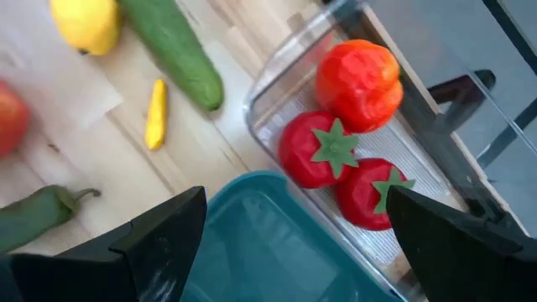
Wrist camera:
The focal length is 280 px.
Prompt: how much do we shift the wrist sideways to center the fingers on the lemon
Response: The lateral move that lines the hand up with the lemon is 157 millimeters to the left.

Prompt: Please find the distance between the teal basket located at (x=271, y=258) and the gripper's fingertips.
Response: Straight-line range from the fingertips to the teal basket: 183 millimeters.

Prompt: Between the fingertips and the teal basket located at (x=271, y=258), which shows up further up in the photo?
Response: The fingertips are further up in the photo.

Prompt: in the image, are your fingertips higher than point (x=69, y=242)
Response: Yep.

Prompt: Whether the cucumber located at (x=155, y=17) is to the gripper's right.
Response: Nope

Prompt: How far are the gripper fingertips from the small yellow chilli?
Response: The small yellow chilli lies roughly 185 millimeters from the fingertips.

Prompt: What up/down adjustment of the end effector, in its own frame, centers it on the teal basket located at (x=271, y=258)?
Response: The gripper's vertical error to the teal basket located at (x=271, y=258), expressed in its own frame, is 137 millimeters down.

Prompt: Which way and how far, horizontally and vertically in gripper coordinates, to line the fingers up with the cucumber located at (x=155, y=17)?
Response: To center the cucumber located at (x=155, y=17) on the tool axis, the gripper moves 109 millimeters to the left and 82 millimeters up.

